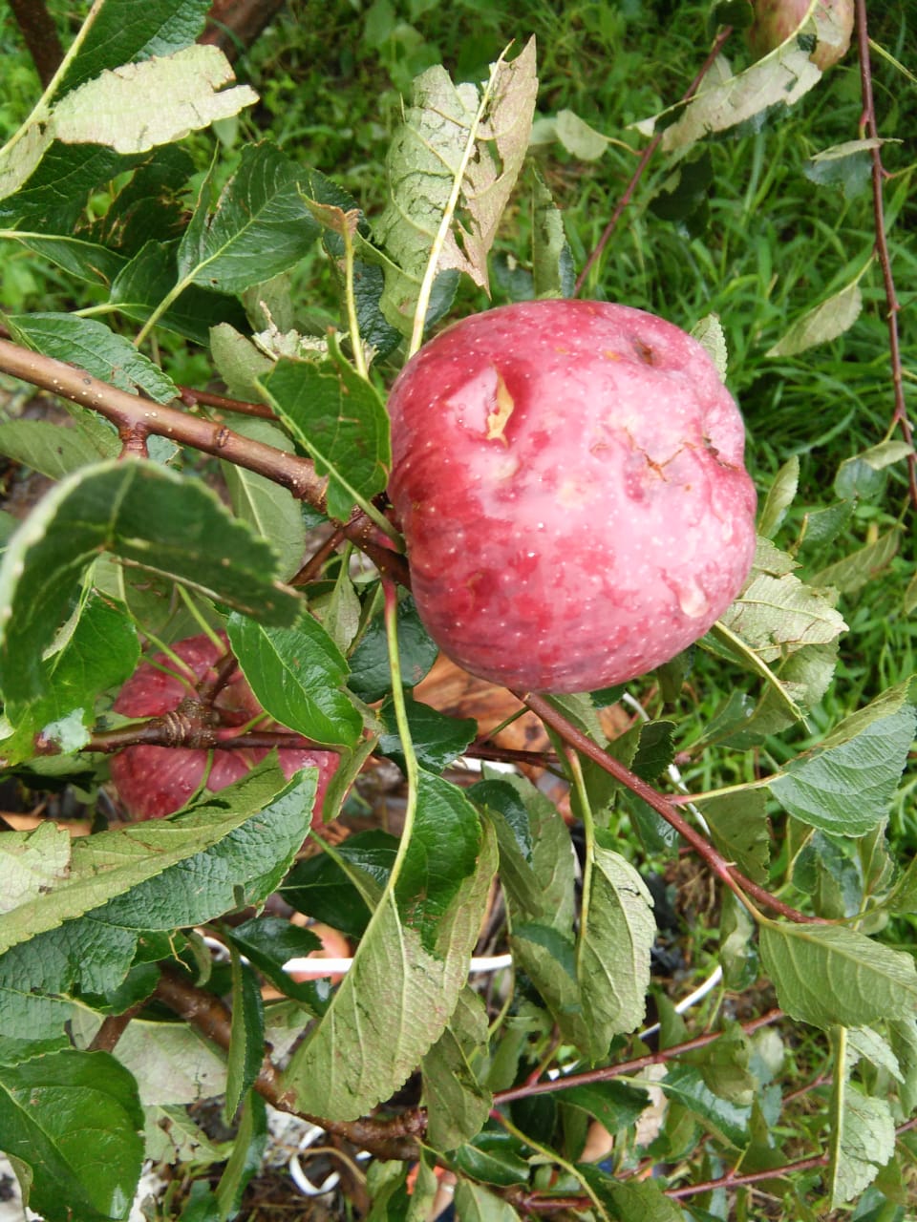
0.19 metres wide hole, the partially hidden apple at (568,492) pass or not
yes

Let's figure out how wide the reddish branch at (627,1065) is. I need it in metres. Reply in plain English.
Roughly 0.004 metres.

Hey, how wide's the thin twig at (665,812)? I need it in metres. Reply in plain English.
Around 0.004 metres across.

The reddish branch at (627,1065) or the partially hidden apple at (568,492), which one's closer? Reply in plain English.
The partially hidden apple, it seems.

